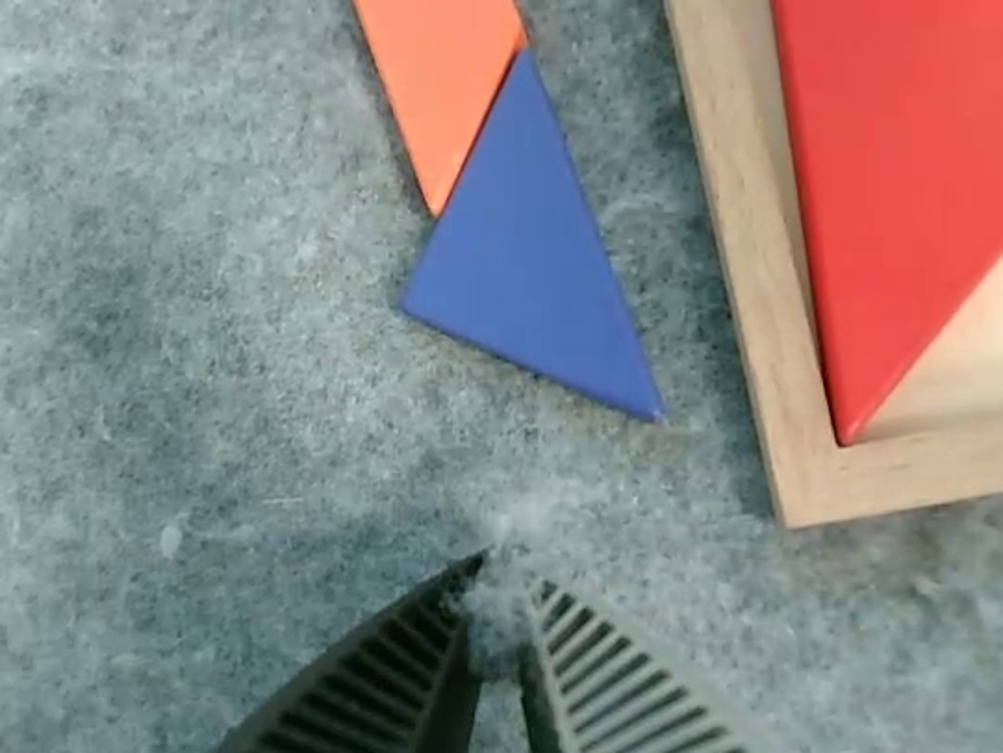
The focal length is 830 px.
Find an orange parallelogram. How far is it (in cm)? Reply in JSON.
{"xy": [438, 76], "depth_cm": 13.9}
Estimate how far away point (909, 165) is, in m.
0.127
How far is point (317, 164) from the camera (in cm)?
15.8
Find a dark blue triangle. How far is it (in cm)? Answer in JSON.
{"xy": [536, 258], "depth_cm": 13.3}
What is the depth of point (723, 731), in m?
0.088
